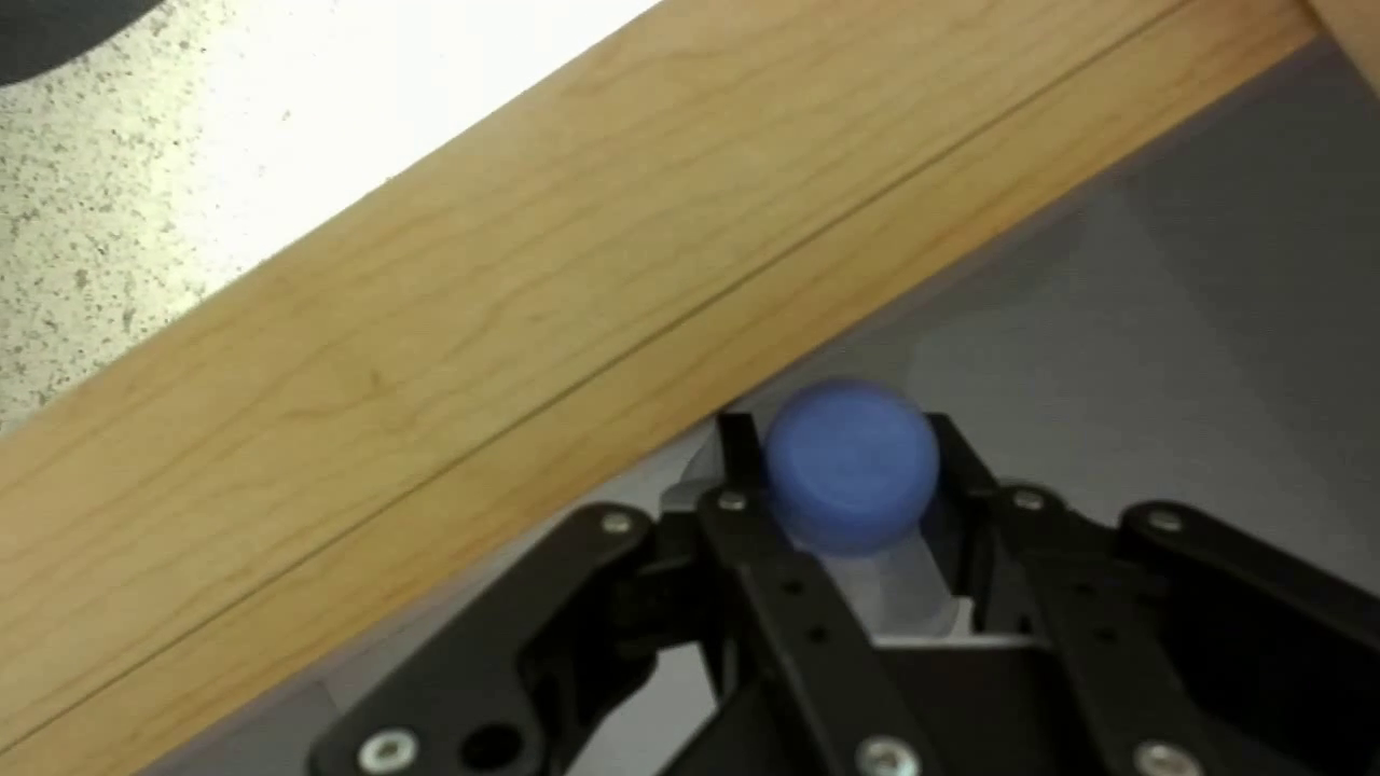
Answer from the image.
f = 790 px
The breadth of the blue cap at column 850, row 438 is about 3.1 cm.
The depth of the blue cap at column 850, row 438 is 14.6 cm.
